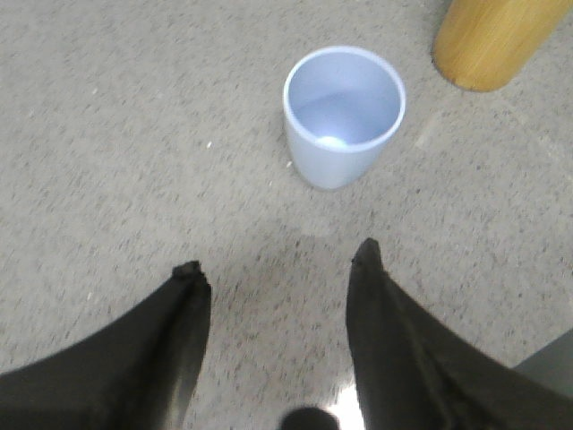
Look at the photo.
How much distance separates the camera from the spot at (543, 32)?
Around 0.342 m
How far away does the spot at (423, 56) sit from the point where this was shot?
Around 0.424 m
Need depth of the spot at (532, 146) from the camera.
Around 0.390 m
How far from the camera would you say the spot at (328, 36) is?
Around 0.431 m
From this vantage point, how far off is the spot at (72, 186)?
Around 0.372 m
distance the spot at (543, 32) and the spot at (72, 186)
Around 0.397 m
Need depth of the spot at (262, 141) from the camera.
Around 0.389 m
